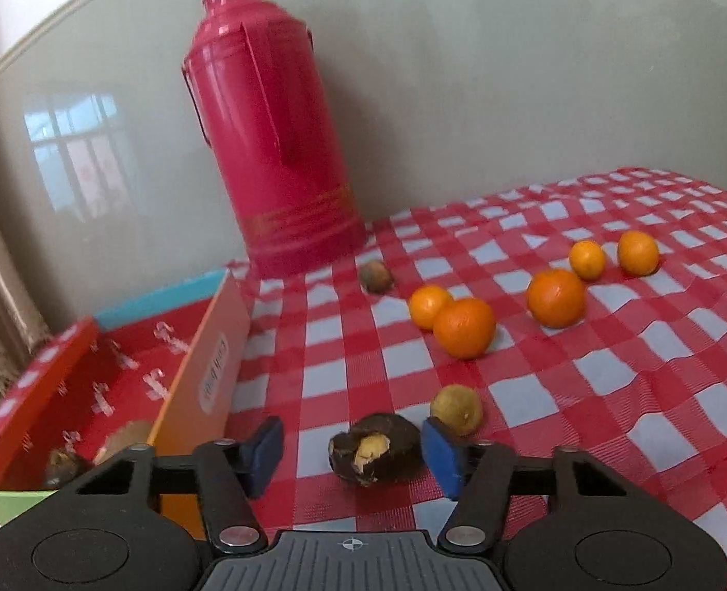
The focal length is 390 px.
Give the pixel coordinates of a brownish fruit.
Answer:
[128,435]

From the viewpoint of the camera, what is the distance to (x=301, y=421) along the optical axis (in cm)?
22.1

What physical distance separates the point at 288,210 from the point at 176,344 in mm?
180

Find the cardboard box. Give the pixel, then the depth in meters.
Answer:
(208, 378), 0.221 meters

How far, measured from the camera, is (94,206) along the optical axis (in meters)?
0.508

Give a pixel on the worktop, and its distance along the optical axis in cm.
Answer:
(611, 388), 17.7 cm

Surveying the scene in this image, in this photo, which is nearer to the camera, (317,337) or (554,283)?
(554,283)

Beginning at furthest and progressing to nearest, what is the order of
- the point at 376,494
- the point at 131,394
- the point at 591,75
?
the point at 591,75 > the point at 131,394 > the point at 376,494

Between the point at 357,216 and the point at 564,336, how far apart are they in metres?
0.296

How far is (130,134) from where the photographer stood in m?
0.473

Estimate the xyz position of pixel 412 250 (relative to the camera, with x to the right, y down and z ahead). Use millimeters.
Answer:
(52, -48, 409)

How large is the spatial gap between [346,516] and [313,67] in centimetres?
42.9

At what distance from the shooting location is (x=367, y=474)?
147mm

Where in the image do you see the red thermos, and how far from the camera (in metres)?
(275, 130), 0.343 metres

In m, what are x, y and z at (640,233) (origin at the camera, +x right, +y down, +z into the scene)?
(0.231, -0.058, 0.260)

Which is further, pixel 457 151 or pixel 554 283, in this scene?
pixel 457 151

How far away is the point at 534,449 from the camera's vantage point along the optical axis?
0.162 meters

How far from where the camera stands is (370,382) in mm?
240

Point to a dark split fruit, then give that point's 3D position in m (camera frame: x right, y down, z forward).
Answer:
(376, 453), at (0.006, 0.064, 0.148)

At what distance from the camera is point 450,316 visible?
0.738 feet

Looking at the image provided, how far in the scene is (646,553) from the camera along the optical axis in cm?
4.2

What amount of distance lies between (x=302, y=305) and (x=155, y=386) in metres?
0.155

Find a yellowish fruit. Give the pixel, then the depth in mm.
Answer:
[456, 409], 171 mm
